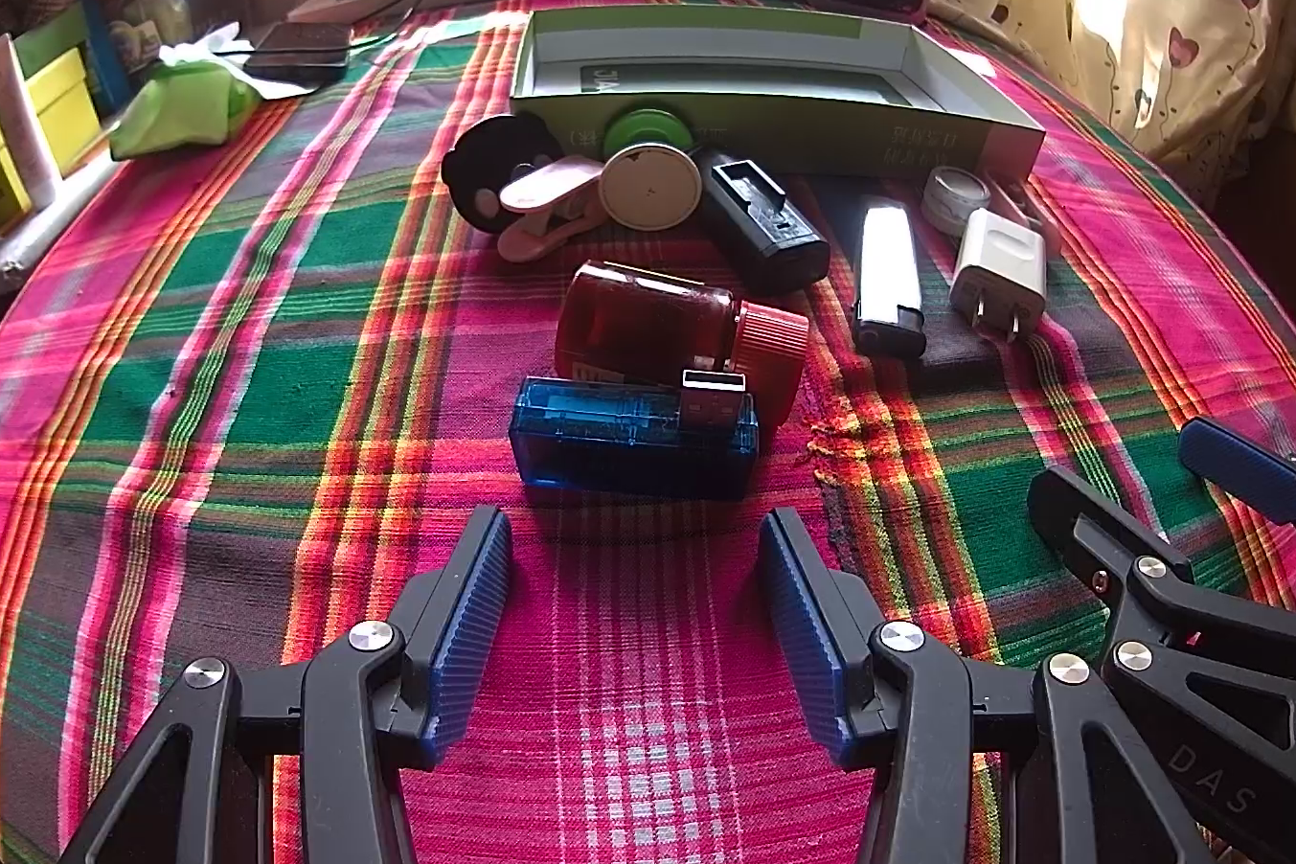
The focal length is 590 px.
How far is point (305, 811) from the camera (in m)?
0.042
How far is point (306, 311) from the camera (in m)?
0.176
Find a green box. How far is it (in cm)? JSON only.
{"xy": [834, 79], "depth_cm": 30.6}
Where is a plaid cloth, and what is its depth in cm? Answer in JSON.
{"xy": [233, 413], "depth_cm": 14.8}
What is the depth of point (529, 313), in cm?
17.4
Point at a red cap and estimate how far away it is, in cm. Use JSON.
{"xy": [770, 335], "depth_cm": 13.1}
